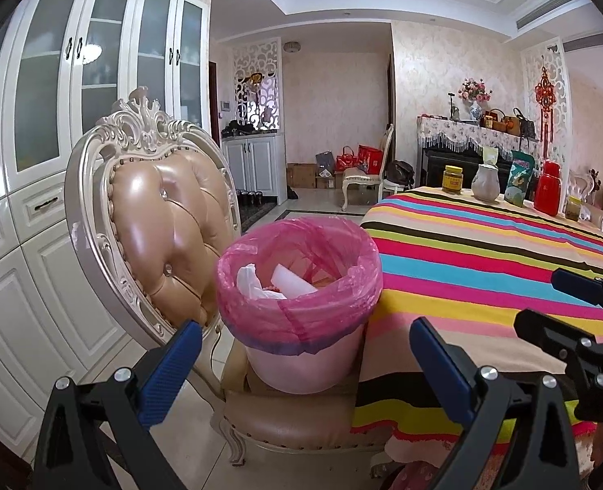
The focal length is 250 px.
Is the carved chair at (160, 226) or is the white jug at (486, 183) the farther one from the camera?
The white jug, it's more distant.

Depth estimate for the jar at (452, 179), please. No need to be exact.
It's roughly 0.87 m from the lens.

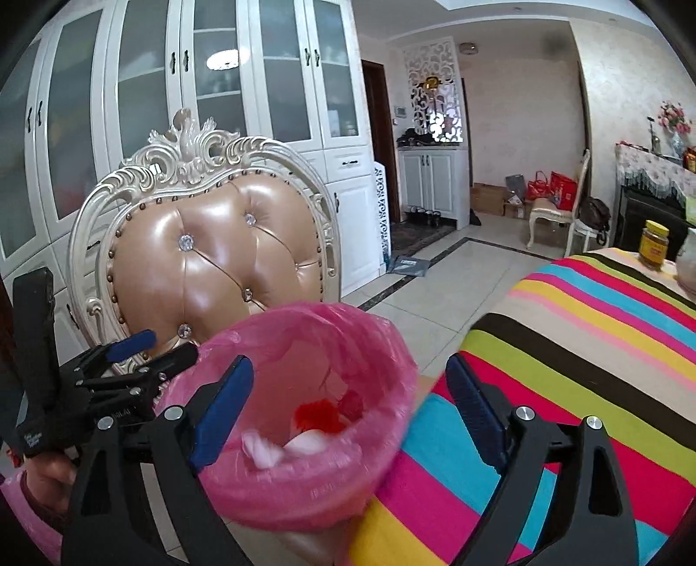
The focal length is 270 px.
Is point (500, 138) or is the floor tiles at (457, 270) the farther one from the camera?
Point (500, 138), it's more distant.

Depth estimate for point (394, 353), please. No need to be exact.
It's roughly 0.21 m from the lens.

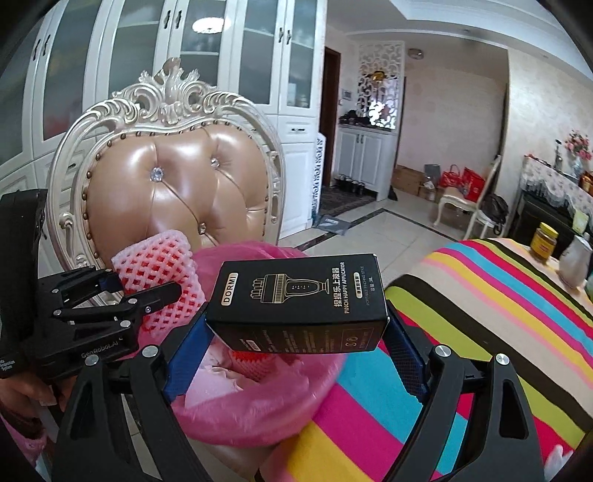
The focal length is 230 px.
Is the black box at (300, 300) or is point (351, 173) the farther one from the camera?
Point (351, 173), it's more distant.

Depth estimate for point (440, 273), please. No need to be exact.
It's roughly 0.35 m from the lens.

